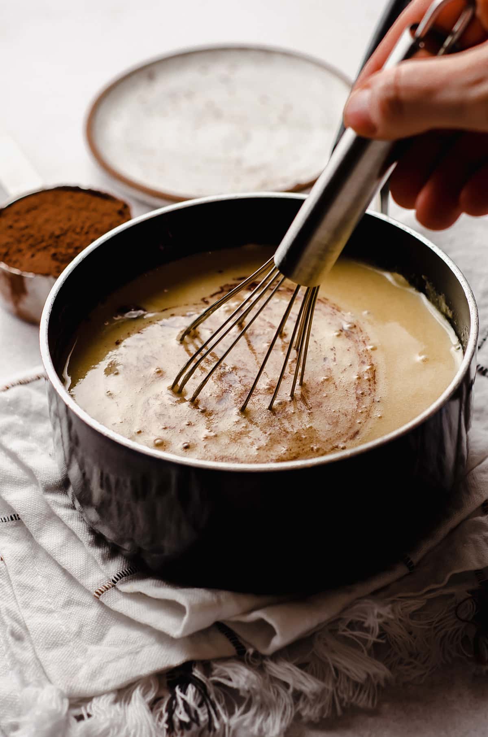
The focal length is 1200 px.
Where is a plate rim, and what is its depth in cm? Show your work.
Position in the image: (168, 56)
Endpoints: (90, 153), (318, 58)
Apparent size = √((318 − 90)² + (153 − 58)²) = 247 px
Physical size ≈ 15.3 cm
Depth = focal length × physical size / apparent size = 1200 × 15.3 / 247 = 74.3 cm
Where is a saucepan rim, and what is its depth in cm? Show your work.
Position in the image: (248, 466)
Endpoints: (42, 348), (472, 356)
Apparent size = √((472 − 42)² + (356 − 348)²) = 430 px
Physical size ≈ 16.7 cm
Depth = focal length × physical size / apparent size = 1200 × 16.7 / 430 = 46.6 cm
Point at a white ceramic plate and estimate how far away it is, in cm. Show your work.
Position in the image: (217, 124)
Endpoints: (89, 137), (341, 108)
Apparent size = √((341 − 89)² + (137 − 108)²) = 254 px
Physical size ≈ 16.1 cm
Depth = focal length × physical size / apparent size = 1200 × 16.1 / 254 = 76.1 cm
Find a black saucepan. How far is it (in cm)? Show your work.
Position in the image: (259, 498)
Endpoints: (43, 312), (432, 524)
Apparent size = √((432 − 43)² + (524 − 312)²) = 443 px
Physical size ≈ 17.7 cm
Depth = focal length × physical size / apparent size = 1200 × 17.7 / 443 = 47.9 cm
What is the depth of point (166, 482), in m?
0.458
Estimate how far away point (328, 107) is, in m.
0.765
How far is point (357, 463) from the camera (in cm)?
45.0
